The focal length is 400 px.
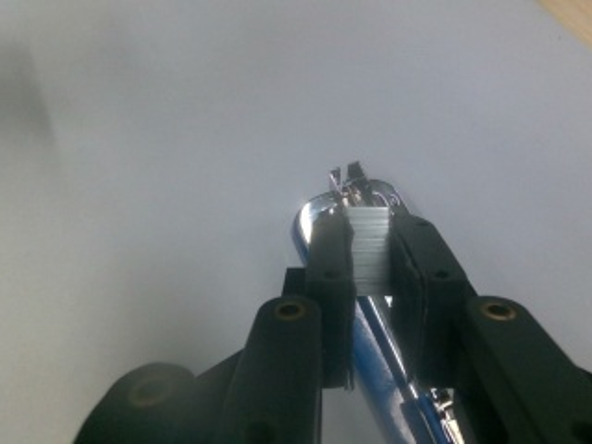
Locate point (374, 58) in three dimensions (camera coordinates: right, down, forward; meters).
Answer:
(0.053, -0.111, 0.267)

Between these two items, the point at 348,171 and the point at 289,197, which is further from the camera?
the point at 289,197

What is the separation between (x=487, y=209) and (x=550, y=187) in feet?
0.129

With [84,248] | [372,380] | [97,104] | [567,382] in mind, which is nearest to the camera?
[567,382]

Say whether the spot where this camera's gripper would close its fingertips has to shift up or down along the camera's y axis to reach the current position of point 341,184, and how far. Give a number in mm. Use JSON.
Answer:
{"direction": "up", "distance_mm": 23}

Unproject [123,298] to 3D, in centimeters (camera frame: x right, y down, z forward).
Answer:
(-8.3, 3.7, 20.2)

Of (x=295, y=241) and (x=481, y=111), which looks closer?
(x=295, y=241)

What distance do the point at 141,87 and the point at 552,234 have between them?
26.2 cm

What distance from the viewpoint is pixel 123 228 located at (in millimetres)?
221

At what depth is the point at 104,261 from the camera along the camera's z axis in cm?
21.2

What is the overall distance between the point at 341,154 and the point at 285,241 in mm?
62

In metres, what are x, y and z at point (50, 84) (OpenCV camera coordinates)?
(-0.162, -0.092, 0.281)

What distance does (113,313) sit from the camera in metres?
0.198

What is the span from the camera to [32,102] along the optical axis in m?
0.274

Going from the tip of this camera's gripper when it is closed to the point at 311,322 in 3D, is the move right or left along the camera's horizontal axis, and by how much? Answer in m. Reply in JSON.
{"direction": "left", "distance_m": 0.016}

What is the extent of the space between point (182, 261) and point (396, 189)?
0.388ft

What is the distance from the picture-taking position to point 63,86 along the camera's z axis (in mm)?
279

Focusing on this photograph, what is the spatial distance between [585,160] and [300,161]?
0.532 ft

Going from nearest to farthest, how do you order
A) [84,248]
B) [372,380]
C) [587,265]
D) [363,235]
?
1. [363,235]
2. [372,380]
3. [587,265]
4. [84,248]

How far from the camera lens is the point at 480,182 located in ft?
0.698

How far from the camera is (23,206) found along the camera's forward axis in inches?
9.22

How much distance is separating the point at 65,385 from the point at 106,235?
7.3 centimetres

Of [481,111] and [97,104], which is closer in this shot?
[481,111]

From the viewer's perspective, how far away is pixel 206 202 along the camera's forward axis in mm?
224

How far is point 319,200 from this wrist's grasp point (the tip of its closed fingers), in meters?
0.089

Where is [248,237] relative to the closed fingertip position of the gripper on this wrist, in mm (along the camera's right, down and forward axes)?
(-43, 2, 100)

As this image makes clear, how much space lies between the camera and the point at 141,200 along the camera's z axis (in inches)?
8.99
